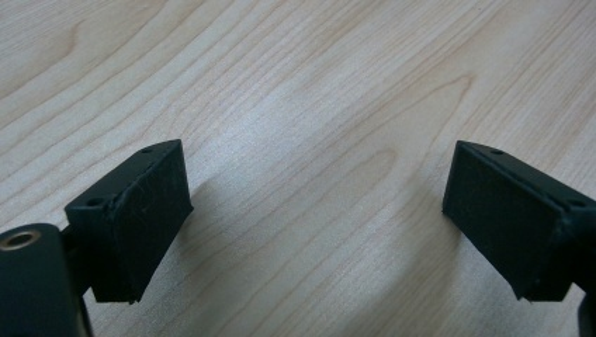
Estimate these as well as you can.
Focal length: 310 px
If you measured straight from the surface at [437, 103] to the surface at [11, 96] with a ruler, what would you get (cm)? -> 16.3 cm
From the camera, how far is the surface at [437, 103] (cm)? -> 11.6 cm
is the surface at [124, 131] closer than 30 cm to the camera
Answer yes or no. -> yes
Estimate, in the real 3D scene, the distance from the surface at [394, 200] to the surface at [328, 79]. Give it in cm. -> 5.3 cm
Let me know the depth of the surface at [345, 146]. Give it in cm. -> 10.9 cm
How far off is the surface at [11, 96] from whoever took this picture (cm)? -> 11.6 cm
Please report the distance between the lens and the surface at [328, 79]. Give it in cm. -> 12.0 cm
